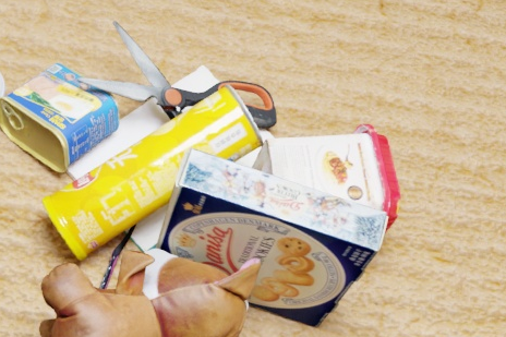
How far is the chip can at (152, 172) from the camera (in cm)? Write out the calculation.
Edges: (57, 232), (248, 110)
True size parallel to the image plane ≈ 21.9 cm
Apparent size = sqrt((248 - 57)^2 + (232 - 110)^2) = 227 px
Focal length ≈ 1000 px
Distance from the camera = focal length * true size / apparent size = 1000 * 21.9 / 227 = 96.5 cm
